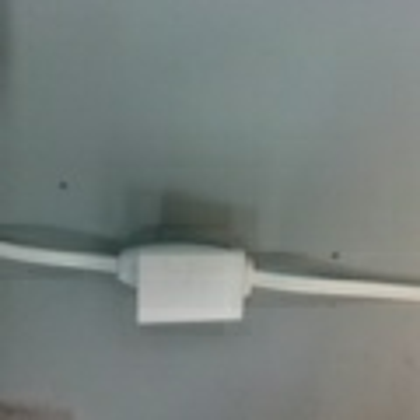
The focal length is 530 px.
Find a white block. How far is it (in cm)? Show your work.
Location: (176, 285)
Edge pixels: (138, 285), (243, 285)
Size in pixels = 243 - 138 = 105 px
Physical size ≈ 4.2 cm
Depth = focal length × physical size / size in pixels = 530 × 4.2 / 105 = 21.2 cm
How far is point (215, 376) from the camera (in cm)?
25.7
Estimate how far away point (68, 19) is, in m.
0.211
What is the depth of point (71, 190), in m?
0.230
